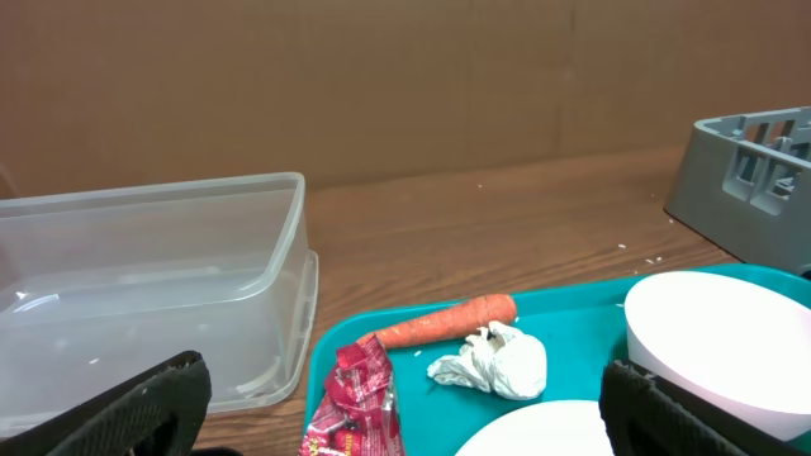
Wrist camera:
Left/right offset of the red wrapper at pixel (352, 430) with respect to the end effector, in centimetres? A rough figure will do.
3 cm left.
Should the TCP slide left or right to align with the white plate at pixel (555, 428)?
Right.
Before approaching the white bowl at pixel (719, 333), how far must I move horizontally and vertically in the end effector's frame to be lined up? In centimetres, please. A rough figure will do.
20 cm right, 10 cm down.
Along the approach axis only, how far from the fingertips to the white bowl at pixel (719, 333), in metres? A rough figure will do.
Around 0.13 m.
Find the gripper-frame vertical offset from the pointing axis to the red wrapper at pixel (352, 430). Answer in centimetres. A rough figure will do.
14 cm down.
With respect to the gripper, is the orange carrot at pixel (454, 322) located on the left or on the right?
Right.
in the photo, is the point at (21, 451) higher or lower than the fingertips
Lower.
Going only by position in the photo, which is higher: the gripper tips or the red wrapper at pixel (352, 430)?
The gripper tips.
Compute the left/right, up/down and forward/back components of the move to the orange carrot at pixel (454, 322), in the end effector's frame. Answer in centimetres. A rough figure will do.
4 cm right, 13 cm down, 18 cm forward.
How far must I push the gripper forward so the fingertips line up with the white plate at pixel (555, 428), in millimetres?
Around 95 mm.
